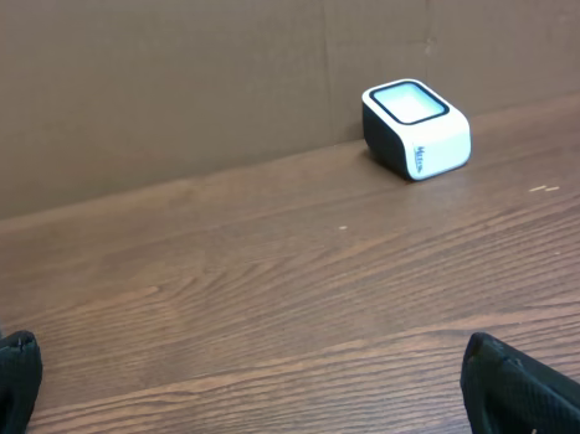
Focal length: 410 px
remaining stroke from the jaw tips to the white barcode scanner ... 38 centimeters
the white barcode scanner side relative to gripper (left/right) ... Right
